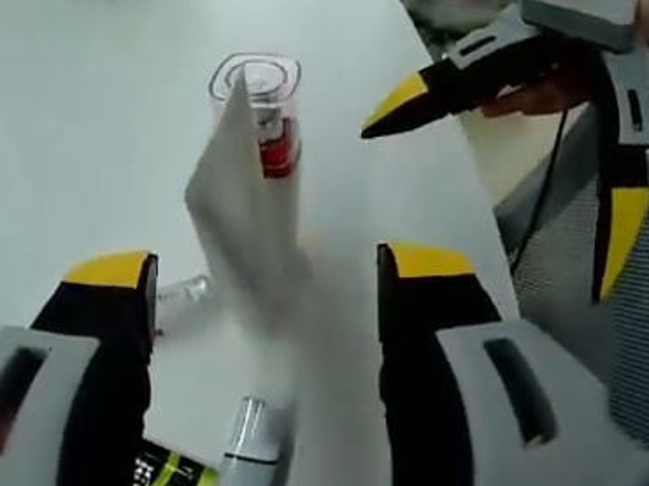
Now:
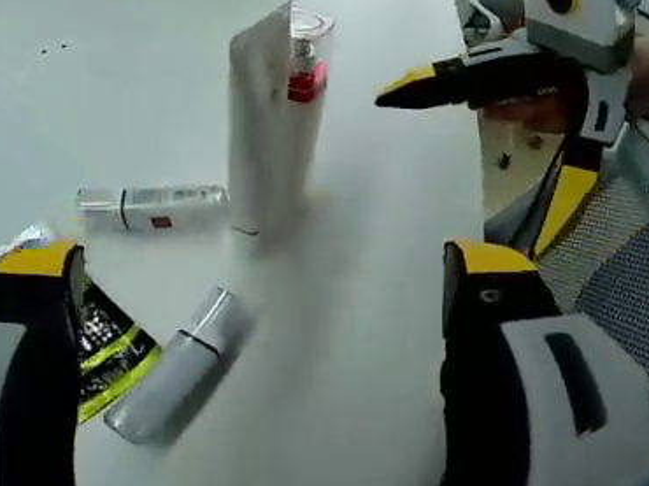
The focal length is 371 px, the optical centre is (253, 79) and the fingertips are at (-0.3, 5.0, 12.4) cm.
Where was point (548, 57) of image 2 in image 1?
[551, 39]
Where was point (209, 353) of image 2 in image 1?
[263, 467]
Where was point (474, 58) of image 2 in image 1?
[467, 57]
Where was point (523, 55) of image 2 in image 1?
[523, 41]
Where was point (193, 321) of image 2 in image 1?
[234, 441]
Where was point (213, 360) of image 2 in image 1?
[272, 471]
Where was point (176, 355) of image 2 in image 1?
[234, 482]
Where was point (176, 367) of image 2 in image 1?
out of view
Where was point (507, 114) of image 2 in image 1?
[506, 107]
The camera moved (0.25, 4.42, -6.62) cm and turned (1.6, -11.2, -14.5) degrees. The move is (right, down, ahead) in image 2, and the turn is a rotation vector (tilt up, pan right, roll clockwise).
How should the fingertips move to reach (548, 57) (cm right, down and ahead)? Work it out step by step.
In image 1: (551, 39)
Lens distortion: noticeable, but triangulation still works here
Corrected for the turn = (551, 39) rotated by (-1.6, 11.2, 14.5) degrees = (694, 144)
Disparity in x = 694 - 548 = 146 px
Pixels from centre = 694 - 253 = 441 px
Depth = (focal length * move right - pixels from centre * move ahead) / disparity = (371 * 0.25 - 441 * (-6.62)) / 146 = (92.75 - (-2919.42)) / 146 = 3012.17 / 146 = 20.6 cm
Right of the camera ~ 21.4 cm
Down from the camera ~ -1.6 cm
Offset = (right, down, depth) - fingertips = (21.4, -1.6, 20.6) - (-0.3, 5.0, 12.4) = (21.7, -6.6, 8.2) cm
Between the fingers? no
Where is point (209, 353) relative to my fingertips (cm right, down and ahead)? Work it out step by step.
In image 1: (263, 467)
Lens distortion: too large to triangulate
Depth by eye ~ 17.7 cm
Right of the camera ~ -2.6 cm
Down from the camera ~ 16.5 cm
Offset = (right, down, depth) - fingertips = (-2.6, 16.5, 17.7) - (-0.3, 5.0, 12.4) = (-2.3, 11.5, 5.3) cm
Between the fingers? no
